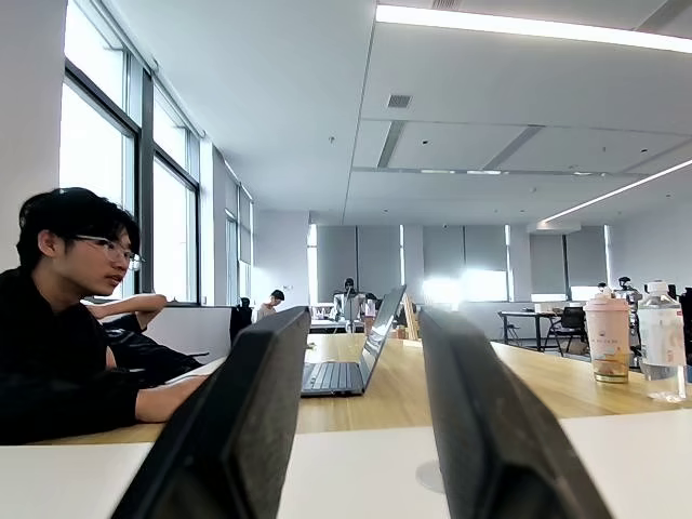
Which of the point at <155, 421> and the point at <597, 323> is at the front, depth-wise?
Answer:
the point at <155, 421>
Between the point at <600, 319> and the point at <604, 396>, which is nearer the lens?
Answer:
the point at <604, 396>
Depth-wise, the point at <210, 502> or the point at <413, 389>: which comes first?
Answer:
the point at <210, 502>
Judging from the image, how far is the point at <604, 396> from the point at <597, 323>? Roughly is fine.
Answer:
approximately 6 inches
